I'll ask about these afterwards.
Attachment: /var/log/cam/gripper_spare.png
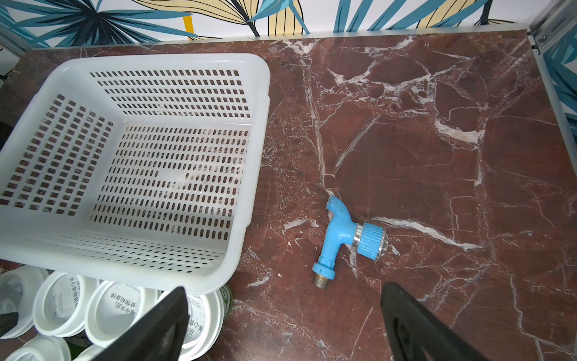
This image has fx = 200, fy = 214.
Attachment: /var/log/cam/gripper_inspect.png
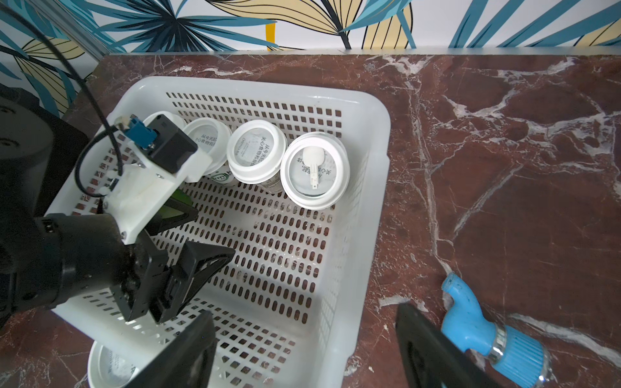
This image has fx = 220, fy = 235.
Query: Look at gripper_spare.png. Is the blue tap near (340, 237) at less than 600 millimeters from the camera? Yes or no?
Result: yes
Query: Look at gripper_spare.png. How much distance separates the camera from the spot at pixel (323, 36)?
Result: 401 millimeters
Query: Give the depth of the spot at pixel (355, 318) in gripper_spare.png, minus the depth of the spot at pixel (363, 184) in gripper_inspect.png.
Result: 62 millimeters
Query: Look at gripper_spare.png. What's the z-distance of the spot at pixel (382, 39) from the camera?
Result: 377 millimeters
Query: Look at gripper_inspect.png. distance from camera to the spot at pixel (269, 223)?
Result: 295 millimeters
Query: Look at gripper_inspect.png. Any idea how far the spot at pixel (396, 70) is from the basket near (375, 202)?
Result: 265 millimeters
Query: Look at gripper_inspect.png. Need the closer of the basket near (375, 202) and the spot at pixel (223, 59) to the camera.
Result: the basket near (375, 202)
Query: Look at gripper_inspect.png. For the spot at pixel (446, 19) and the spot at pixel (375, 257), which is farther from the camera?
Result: the spot at pixel (446, 19)
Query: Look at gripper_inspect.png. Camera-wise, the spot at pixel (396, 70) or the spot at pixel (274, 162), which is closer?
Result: the spot at pixel (274, 162)
